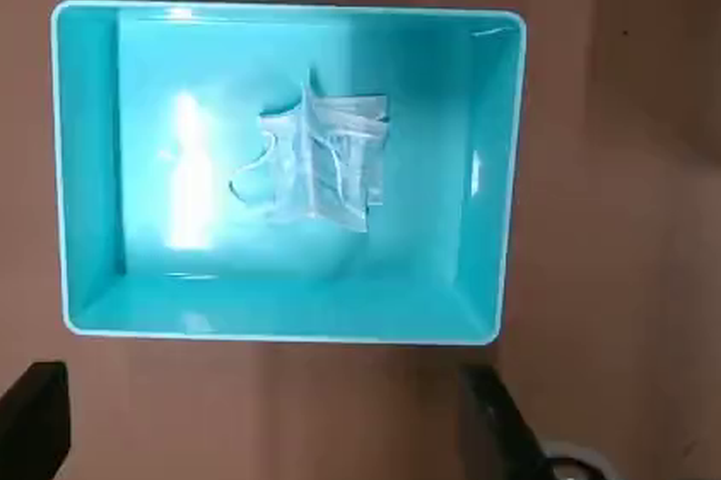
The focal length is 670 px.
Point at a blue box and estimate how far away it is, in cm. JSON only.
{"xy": [166, 86], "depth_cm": 55.3}
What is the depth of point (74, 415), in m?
0.605
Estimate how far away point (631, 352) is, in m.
0.596
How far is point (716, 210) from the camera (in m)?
0.572
